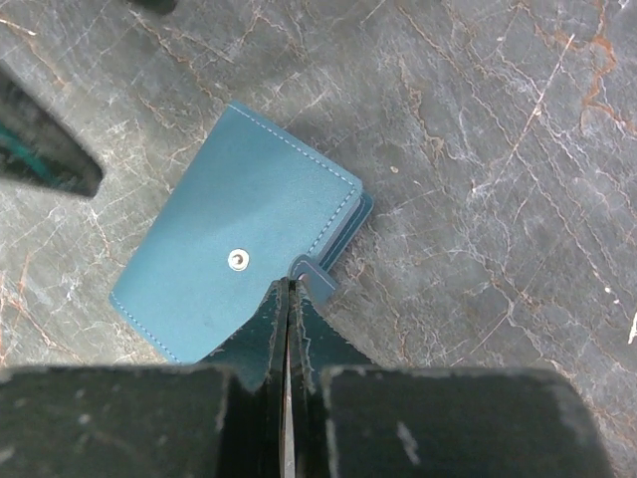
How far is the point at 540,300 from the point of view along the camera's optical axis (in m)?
0.208

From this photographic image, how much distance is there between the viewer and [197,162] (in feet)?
0.581

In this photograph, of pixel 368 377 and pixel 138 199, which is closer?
pixel 368 377

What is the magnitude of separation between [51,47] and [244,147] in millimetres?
115

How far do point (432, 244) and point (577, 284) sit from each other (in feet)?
0.231

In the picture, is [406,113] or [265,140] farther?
[406,113]

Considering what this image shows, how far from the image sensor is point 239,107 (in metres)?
0.176

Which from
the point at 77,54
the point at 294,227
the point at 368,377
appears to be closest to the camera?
the point at 368,377

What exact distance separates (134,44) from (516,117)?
0.590ft

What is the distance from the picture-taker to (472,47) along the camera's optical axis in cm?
19.7

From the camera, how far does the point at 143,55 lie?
0.648 ft

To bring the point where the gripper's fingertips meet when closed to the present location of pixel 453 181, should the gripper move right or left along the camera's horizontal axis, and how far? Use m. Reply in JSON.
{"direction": "right", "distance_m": 0.073}

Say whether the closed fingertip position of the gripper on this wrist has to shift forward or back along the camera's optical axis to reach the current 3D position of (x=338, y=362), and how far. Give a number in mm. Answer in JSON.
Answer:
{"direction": "back", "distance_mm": 71}

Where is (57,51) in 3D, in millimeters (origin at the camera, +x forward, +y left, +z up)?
(198, 125, 90)

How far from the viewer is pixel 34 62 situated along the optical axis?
19.8cm

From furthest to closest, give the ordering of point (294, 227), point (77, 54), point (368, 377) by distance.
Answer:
point (77, 54)
point (294, 227)
point (368, 377)

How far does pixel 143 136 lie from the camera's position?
201mm

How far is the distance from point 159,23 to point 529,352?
23.4 centimetres

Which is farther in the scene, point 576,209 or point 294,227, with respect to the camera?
point 576,209

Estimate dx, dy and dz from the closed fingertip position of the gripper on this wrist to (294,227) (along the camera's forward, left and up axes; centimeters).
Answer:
(1.7, -0.1, 2.2)

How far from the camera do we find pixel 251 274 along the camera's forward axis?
0.552 feet

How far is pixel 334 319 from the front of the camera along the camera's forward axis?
0.209 m

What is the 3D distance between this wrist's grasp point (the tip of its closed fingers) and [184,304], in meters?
0.052

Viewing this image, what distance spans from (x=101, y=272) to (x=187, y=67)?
0.108 meters

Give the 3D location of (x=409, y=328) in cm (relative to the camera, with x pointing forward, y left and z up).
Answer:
(21.0, -4.3, -4.3)

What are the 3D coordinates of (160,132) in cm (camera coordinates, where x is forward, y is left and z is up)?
(20.1, 7.6, 5.1)
